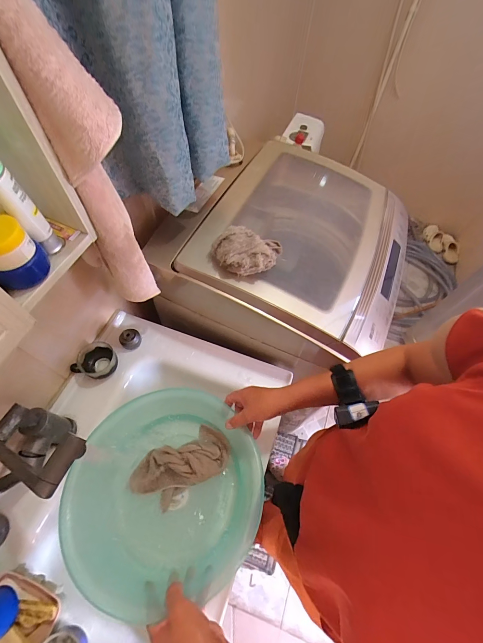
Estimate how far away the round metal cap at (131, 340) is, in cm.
69.5
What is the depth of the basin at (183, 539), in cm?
51.1
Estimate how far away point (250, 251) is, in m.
0.535
